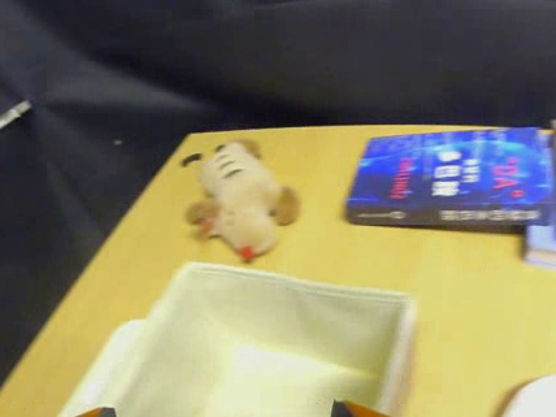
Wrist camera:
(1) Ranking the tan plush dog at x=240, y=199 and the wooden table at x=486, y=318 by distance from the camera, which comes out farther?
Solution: The tan plush dog.
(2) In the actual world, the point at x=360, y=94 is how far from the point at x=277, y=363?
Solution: 590mm.
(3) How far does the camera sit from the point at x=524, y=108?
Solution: 693mm.
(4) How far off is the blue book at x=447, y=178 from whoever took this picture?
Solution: 518mm.
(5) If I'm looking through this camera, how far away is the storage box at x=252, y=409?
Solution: 385mm.
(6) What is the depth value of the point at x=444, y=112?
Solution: 759mm.
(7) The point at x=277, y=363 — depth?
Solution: 419mm.
